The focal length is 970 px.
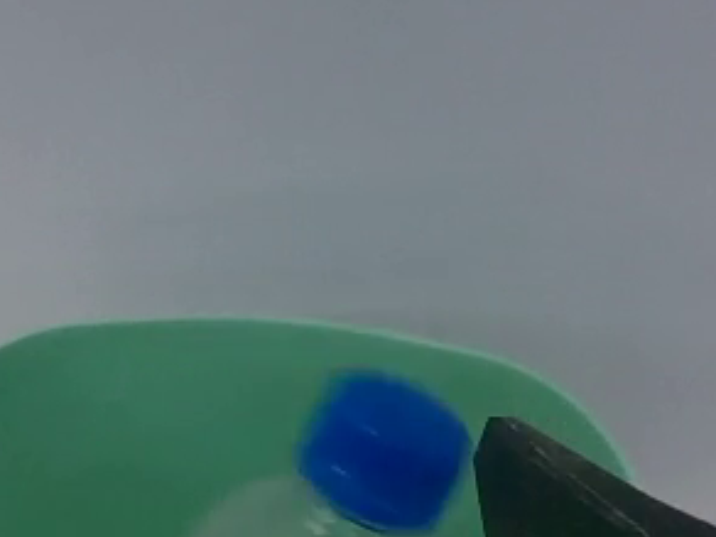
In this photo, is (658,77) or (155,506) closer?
(658,77)

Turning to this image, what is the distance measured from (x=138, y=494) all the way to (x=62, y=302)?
0.341ft

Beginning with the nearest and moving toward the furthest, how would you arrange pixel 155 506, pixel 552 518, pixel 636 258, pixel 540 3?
pixel 552 518 → pixel 540 3 → pixel 155 506 → pixel 636 258

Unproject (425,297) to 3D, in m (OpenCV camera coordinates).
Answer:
(0.023, 0.011, 0.353)

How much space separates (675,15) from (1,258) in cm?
24.5

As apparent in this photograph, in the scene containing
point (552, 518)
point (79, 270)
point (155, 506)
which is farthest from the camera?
point (79, 270)

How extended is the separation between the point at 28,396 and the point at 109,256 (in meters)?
0.091

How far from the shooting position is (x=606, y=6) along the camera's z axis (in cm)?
25.9

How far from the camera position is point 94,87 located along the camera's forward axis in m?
0.289

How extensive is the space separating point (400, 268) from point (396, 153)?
54 mm

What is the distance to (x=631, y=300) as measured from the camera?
0.348 m

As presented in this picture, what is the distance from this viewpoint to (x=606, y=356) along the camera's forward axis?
372 millimetres

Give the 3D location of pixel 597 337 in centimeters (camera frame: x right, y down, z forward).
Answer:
(8.6, 2.6, 36.5)

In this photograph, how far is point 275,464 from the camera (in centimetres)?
29.1

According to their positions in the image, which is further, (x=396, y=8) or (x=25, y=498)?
(x=25, y=498)

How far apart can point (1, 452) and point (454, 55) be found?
0.173 metres

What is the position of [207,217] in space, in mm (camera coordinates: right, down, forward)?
(-52, -18, 329)

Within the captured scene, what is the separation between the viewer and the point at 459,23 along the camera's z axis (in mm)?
265

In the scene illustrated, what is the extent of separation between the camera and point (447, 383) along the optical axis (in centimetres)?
24.7

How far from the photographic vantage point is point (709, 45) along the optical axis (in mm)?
267

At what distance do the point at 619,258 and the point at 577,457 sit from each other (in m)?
0.217

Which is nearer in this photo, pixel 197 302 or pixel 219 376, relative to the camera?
pixel 219 376

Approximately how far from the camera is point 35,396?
0.270 m
